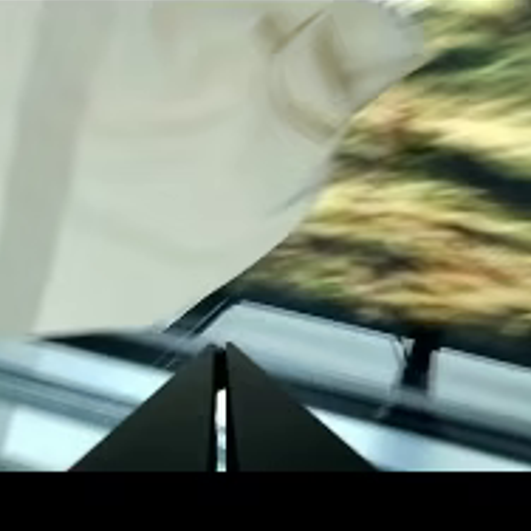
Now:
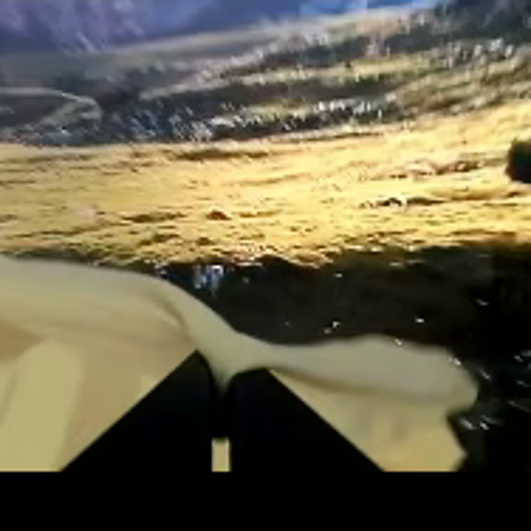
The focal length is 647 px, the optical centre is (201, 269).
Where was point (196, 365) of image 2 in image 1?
on the gripper
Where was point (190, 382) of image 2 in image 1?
on the gripper
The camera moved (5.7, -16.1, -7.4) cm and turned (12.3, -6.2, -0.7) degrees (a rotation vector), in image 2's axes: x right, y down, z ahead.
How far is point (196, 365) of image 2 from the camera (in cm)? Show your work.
Match in image 1: it moves with the camera, so can't triangulate
Depth ≈ 14.8 cm
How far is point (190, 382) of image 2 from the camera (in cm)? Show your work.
Match in image 1: it moves with the camera, so can't triangulate
Depth ≈ 13.5 cm
